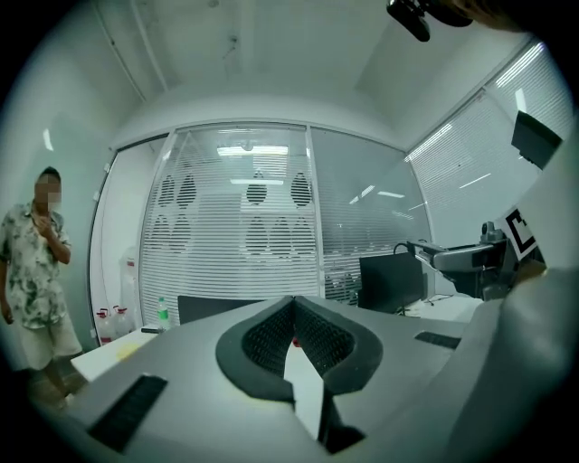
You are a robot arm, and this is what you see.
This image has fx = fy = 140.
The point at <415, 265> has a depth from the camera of 755 mm.
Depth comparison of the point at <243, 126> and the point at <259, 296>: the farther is the point at <243, 126>.
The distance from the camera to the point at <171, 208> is 745 mm.
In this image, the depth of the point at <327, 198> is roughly 915 mm.
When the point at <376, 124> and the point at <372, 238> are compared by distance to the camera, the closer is the point at <372, 238>.
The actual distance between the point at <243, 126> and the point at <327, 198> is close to 909 mm.
